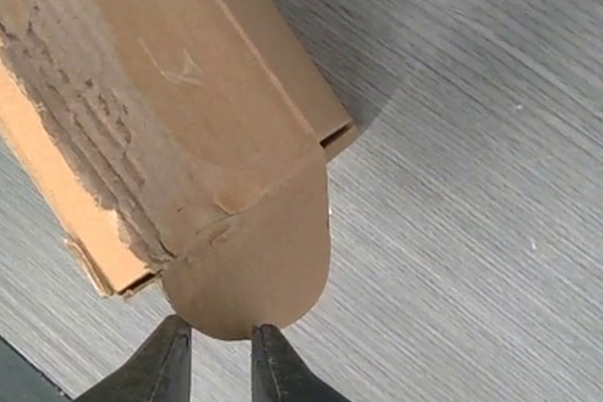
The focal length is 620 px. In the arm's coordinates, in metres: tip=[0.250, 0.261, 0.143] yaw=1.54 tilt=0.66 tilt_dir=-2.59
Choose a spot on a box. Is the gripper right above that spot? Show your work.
Box: pixel (106, 24)
Going straight down, the gripper lands at: (226, 324)
Error right in the picture ≈ -0.023 m
Error up in the picture ≈ 0.069 m
Picture right, in the arm's axes = (cos(yaw), sin(yaw)) = (cos(1.54), sin(1.54)) = (0.031, 1.000)
Picture up, in the arm's axes = (-sin(yaw), cos(yaw)) = (-1.000, 0.031)
Move = error right * picture right + error up * picture up = -0.023 * (0.031, 1.000) + 0.069 * (-1.000, 0.031) = (-0.070, -0.021) m
Goal = tip + move = (0.250, 0.261) + (-0.070, -0.021) = (0.180, 0.240) m
Distance to move = sqrt((-0.070)^2 + (-0.021)^2) = 0.073 m
Lined up (within 0.02 m)? 0.073 >= 0.02, so no
